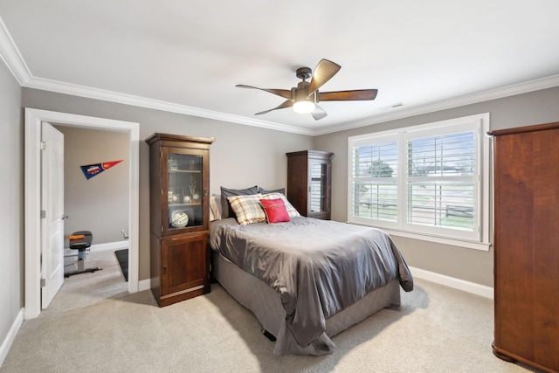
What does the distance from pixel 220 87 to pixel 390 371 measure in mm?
2995

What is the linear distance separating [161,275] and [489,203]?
3.85 meters

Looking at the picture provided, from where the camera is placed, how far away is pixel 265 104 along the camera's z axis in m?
3.31

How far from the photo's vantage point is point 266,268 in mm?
2135

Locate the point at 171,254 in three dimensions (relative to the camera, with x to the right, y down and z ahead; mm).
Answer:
(-1218, 769, 2791)

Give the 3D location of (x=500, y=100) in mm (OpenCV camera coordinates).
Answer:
(2544, -994, 2840)

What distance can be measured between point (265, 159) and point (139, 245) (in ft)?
7.53

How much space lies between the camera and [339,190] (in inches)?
180

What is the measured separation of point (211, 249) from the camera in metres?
3.22

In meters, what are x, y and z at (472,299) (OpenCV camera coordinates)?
(2.23, 1.30, 2.86)

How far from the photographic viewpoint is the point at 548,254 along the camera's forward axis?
171 centimetres

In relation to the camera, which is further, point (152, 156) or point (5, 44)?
point (152, 156)

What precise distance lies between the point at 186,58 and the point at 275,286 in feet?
6.71

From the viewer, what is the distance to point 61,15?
1.58 m

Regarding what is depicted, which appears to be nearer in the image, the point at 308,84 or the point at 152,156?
the point at 308,84

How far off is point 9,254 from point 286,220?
2.72 meters

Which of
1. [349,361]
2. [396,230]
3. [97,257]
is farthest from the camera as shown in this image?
[97,257]

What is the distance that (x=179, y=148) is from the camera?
2.84 meters

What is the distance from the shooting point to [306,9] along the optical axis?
1524mm

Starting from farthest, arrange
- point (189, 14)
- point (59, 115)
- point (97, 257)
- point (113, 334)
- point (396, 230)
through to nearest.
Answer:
point (97, 257), point (396, 230), point (59, 115), point (113, 334), point (189, 14)

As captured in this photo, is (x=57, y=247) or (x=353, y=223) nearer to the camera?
(x=57, y=247)

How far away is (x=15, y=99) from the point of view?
7.40 ft

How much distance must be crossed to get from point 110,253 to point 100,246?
366 millimetres
